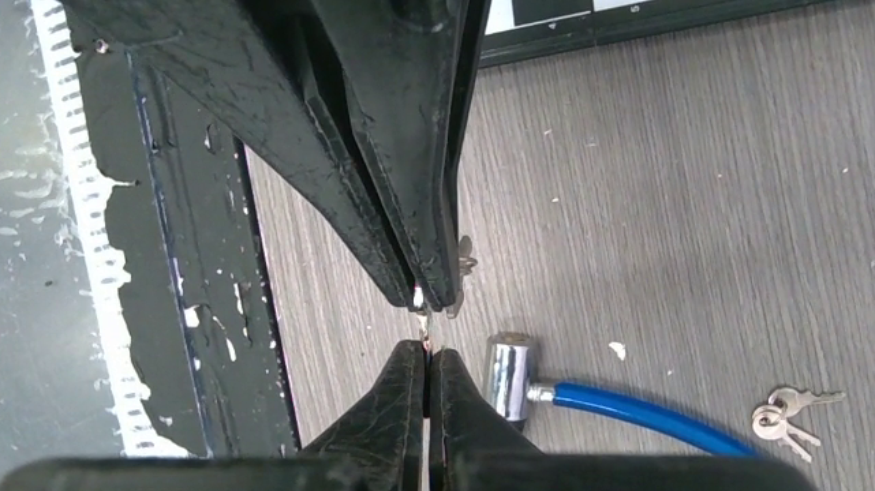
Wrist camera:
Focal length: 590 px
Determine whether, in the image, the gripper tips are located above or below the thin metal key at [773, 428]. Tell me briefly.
In the image, the gripper tips are above the thin metal key at [773, 428].
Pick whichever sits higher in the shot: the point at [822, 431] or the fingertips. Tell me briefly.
The fingertips are higher in the shot.
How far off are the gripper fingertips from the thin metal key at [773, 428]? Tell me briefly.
I'd put it at 21.6 cm.
